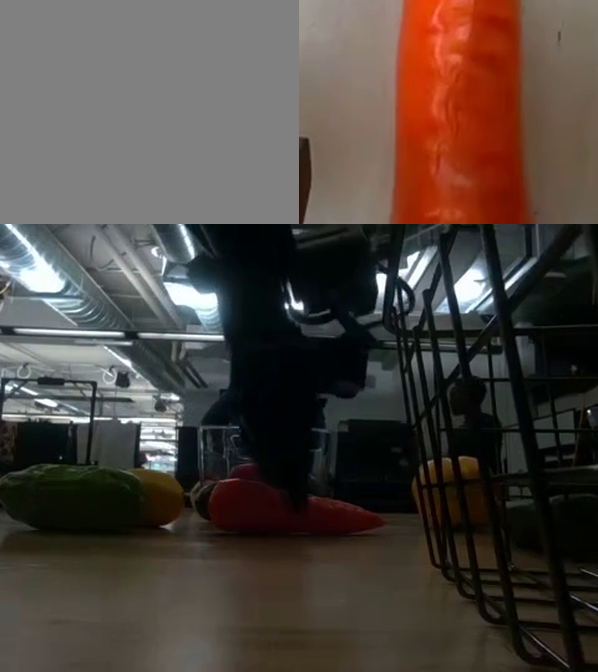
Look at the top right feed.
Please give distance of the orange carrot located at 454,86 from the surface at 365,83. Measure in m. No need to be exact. ~0.03 metres
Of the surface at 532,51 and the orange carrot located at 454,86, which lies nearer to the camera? The orange carrot located at 454,86 is nearer the lens.
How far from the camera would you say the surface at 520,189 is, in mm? The camera is 104 millimetres from the surface at 520,189.
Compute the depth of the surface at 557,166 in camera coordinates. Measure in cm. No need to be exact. I'd say 13 centimetres.
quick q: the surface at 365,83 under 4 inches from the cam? No.
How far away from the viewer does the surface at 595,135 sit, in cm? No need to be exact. Maybe 13 centimetres.
